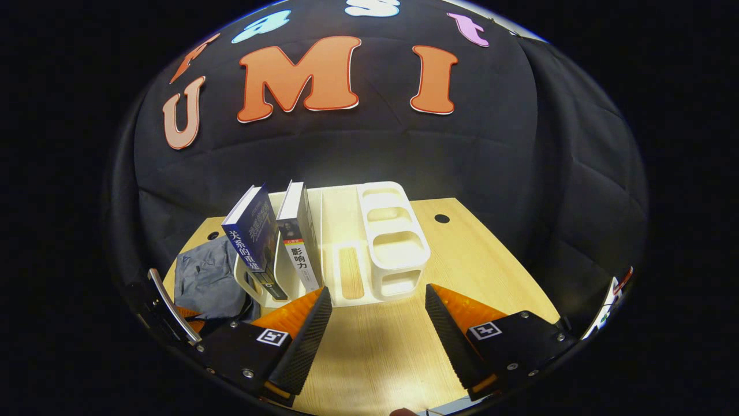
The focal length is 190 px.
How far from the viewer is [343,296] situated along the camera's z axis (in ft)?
1.192

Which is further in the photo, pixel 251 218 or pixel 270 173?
pixel 270 173

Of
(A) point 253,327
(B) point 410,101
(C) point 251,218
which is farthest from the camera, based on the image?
(B) point 410,101

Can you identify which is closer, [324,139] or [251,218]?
[251,218]

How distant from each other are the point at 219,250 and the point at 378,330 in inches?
18.75

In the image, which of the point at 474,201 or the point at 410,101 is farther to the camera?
the point at 474,201

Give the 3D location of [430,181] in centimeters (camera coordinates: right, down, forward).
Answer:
(20.8, -12.6, 61.5)

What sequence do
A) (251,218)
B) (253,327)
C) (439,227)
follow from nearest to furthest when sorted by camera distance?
(253,327) < (251,218) < (439,227)

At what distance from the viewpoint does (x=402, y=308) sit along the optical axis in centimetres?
33.5

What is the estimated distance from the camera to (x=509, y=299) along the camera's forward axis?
30.0cm

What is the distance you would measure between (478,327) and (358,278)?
368 mm

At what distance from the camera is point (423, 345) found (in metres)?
0.253

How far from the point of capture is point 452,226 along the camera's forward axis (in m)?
0.556

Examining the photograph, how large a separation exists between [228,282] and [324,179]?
1.443 ft

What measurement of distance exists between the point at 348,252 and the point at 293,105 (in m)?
0.479

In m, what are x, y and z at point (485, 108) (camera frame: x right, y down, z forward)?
(0.393, -0.406, 0.441)

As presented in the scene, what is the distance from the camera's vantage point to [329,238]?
485mm

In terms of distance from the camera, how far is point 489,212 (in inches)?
28.76

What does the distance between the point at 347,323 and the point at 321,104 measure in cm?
58.9

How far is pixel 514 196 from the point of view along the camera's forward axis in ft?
2.194

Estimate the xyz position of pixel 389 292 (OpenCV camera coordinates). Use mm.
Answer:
(38, 181, 337)

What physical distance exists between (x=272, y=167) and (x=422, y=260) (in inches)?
20.43

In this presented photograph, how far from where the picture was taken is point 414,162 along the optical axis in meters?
0.559
